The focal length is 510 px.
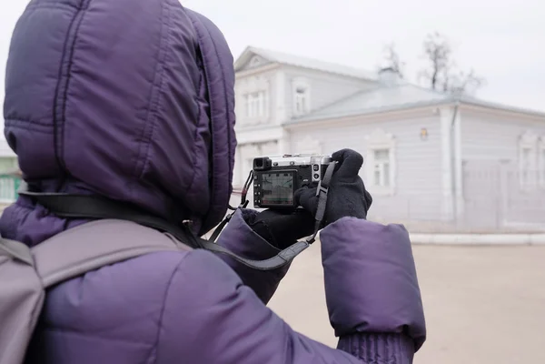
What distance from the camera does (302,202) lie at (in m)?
1.42

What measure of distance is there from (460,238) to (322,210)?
935 centimetres

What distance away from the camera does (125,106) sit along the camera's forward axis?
2.78 ft

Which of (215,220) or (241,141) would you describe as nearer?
(215,220)

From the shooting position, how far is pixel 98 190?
86 centimetres

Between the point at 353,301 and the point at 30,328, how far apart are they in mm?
547

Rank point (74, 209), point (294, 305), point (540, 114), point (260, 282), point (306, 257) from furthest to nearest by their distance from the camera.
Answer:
point (540, 114), point (306, 257), point (294, 305), point (260, 282), point (74, 209)

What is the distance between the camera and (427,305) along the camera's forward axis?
498cm

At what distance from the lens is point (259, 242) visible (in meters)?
1.43

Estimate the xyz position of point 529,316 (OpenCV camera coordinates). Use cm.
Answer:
(234, 122, 466)

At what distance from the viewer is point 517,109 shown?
14.0m

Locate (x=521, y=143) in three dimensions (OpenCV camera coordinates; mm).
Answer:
(7003, -1084, 14359)

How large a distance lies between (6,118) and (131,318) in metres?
0.45

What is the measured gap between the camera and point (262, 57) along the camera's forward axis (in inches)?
637

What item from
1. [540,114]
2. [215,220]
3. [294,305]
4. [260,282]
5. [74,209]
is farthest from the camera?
[540,114]

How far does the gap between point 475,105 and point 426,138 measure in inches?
54.7

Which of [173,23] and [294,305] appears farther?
[294,305]

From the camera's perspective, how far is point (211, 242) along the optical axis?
1060mm

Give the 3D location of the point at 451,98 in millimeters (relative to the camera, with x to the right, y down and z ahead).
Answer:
(4202, -1947, 11977)

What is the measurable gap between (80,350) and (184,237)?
0.94 ft

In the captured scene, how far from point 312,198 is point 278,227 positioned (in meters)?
0.20

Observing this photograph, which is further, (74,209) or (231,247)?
(231,247)

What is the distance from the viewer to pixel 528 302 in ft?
16.9
